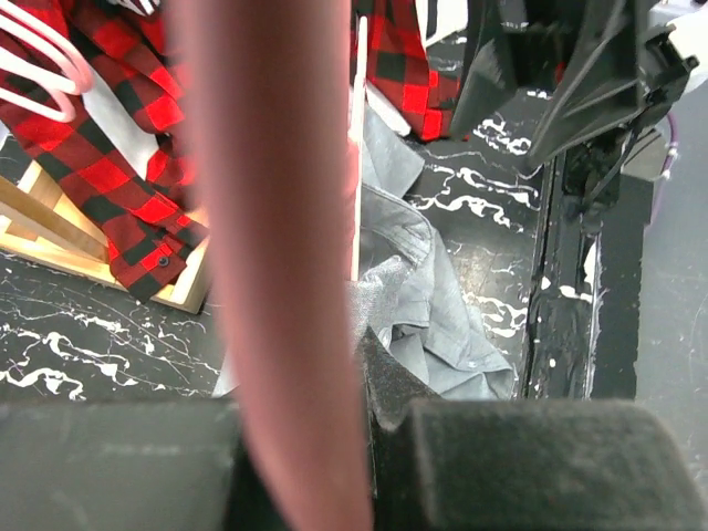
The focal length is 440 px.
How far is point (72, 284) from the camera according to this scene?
50.8cm

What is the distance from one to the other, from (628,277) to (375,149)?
1.130 feet

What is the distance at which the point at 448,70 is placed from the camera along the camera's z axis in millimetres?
608

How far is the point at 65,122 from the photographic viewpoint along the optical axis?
471 millimetres

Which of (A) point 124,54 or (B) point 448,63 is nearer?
(A) point 124,54

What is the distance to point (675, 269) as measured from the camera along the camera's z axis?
528mm

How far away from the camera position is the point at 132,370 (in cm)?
47.9

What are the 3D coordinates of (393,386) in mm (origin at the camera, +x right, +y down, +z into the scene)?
(9, 23, 84)

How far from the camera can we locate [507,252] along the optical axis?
1.740 feet

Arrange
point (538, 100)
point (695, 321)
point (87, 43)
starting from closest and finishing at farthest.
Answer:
point (87, 43), point (695, 321), point (538, 100)

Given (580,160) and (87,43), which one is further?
(580,160)

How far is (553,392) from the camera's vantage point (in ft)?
1.59

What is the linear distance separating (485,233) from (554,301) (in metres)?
0.12

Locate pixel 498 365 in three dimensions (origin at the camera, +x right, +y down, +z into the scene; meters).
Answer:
(0.161, 0.103, 0.457)

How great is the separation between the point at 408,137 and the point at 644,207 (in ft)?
1.04

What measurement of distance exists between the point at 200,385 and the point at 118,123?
316 mm

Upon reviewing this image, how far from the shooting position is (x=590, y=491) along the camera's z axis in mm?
29
